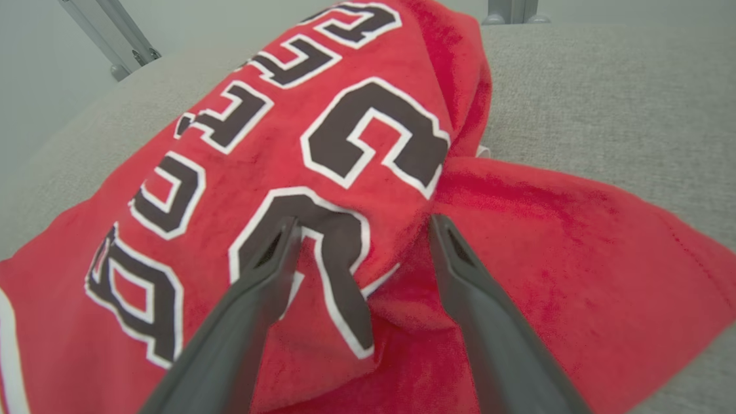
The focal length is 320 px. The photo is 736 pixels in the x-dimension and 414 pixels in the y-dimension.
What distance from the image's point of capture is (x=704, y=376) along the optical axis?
11.2cm

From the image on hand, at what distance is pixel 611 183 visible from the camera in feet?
0.541

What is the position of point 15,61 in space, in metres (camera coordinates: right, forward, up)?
(-0.850, 0.690, 0.351)

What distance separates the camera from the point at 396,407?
0.123 metres

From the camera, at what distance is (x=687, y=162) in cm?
16.4

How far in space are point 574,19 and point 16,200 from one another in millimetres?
753

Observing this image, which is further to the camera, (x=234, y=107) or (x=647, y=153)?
(x=647, y=153)

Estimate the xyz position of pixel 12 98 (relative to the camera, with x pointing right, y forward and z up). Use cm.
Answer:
(-86.5, 70.1, 26.3)

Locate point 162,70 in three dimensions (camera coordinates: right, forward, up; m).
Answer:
(-0.296, 0.442, 0.197)

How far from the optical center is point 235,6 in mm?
705

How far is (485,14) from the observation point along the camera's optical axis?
534 mm

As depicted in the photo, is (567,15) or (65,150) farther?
(567,15)

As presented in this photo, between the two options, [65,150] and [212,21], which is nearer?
[65,150]

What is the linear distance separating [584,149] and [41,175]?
50.1cm

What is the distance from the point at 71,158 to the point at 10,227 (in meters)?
0.090

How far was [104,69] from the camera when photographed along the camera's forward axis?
872 mm

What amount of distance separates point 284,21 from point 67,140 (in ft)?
1.610

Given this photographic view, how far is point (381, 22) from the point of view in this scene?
138 millimetres

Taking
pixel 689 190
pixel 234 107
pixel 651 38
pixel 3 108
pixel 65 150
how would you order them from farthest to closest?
pixel 3 108 > pixel 65 150 > pixel 651 38 > pixel 689 190 > pixel 234 107

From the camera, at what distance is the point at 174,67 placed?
434mm

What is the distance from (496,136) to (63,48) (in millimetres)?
1114

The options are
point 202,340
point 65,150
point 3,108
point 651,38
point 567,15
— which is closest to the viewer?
point 202,340

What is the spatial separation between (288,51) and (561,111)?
17.0cm
